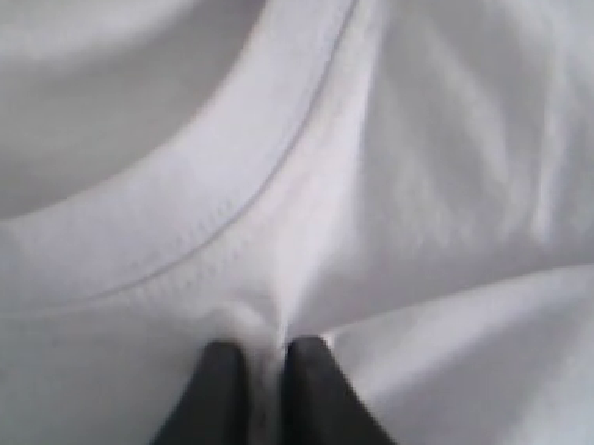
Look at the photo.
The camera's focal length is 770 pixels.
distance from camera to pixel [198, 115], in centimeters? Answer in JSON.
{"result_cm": 13.0}
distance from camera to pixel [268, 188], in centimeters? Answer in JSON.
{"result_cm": 13.1}
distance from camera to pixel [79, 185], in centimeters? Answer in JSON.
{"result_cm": 12.9}
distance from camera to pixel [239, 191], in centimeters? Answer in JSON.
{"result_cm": 13.0}
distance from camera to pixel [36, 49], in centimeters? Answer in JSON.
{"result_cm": 13.3}
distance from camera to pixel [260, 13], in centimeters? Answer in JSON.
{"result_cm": 13.7}
